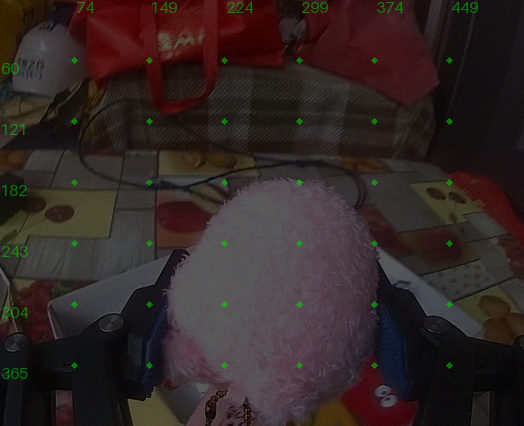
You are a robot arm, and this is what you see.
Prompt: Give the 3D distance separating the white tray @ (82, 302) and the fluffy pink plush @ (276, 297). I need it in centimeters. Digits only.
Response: 22.3

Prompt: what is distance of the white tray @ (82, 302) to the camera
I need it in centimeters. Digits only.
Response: 24.0

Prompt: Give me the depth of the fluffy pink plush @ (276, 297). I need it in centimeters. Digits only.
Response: 7.9

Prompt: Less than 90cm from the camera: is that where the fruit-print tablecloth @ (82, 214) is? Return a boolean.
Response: True

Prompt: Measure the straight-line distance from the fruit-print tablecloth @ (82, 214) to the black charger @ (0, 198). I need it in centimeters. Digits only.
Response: 11.0

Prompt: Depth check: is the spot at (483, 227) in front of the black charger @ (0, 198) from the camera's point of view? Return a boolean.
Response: False

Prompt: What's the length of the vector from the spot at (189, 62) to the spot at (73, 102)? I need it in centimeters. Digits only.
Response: 27.9

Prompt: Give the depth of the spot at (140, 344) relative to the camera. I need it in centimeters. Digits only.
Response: 7.3

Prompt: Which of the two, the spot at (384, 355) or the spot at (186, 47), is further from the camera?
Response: spot at (186, 47)

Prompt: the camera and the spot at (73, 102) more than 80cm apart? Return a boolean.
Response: False

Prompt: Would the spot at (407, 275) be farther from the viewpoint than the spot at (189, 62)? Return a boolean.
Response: False

